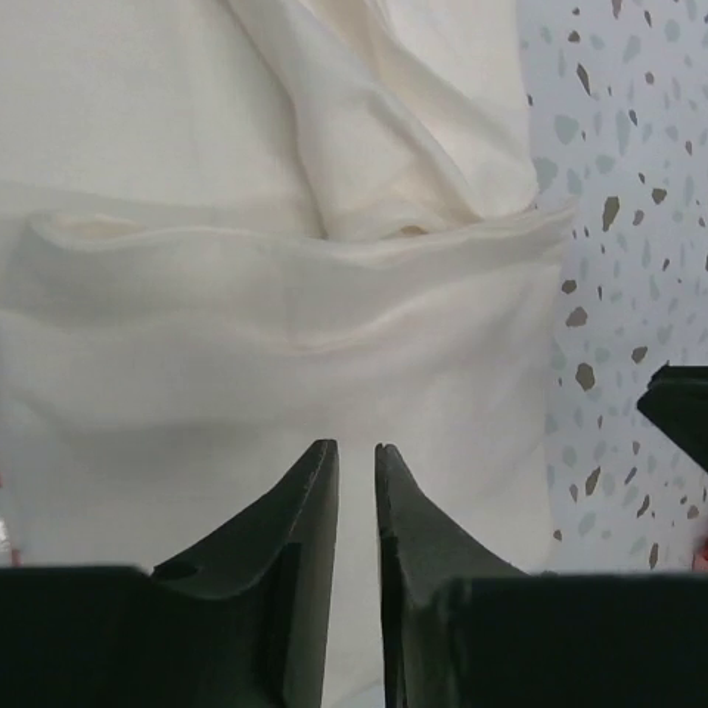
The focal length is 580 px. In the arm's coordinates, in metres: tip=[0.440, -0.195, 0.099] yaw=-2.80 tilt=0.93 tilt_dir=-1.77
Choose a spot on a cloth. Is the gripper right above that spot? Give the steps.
Cloth: at (275, 369)
Spot straight below the gripper: (238, 409)
Gap right in the image ≈ 0.013 m
Gap up in the image ≈ 0.015 m
Image right, in the arm's axes = (cos(yaw), sin(yaw)) = (cos(-2.80), sin(-2.80)) = (-0.942, -0.335)
Image up, in the arm's axes = (-sin(yaw), cos(yaw)) = (0.335, -0.942)
Move = gap right · image right + gap up · image up = 0.013 · (-0.942, -0.335) + 0.015 · (0.335, -0.942) = (-0.007, -0.018) m
Goal = tip + move = (0.440, -0.195) + (-0.007, -0.018) = (0.433, -0.213) m
Distance to move = √((-0.007)² + (-0.018)²) = 0.019 m
Lined up (within 0.02 m)? 0.019 < 0.02, so yes
